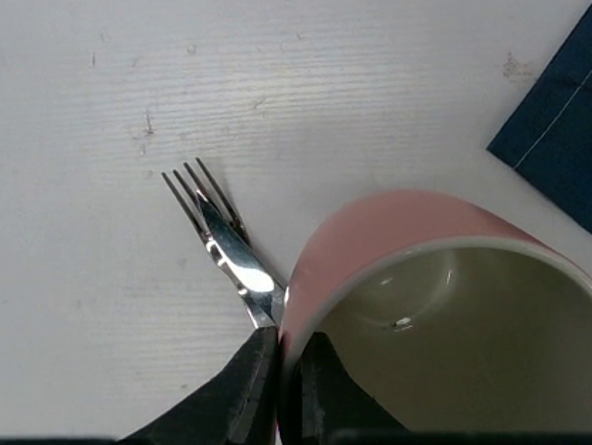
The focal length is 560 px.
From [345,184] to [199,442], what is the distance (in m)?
0.234

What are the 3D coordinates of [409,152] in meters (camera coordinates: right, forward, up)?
(0.060, 0.294, 0.036)

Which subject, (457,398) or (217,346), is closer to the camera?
(457,398)

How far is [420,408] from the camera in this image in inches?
7.05

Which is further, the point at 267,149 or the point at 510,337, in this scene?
the point at 267,149

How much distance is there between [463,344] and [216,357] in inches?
6.46

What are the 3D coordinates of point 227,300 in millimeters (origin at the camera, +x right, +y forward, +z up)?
(-38, 309, -44)

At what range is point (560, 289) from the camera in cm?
13.7

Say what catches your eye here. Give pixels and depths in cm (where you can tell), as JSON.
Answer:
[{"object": "fork", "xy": [212, 219], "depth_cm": 30.0}, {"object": "pink mug", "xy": [433, 233]}]

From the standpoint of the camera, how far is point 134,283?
0.309 meters

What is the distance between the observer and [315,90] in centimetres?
29.1

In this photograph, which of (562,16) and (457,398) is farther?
(562,16)

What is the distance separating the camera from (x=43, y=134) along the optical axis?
29.8cm

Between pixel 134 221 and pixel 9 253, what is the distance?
0.239 ft

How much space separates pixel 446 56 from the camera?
287 millimetres

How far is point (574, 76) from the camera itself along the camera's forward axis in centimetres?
28.4

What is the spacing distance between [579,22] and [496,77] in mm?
48

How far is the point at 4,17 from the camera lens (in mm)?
290
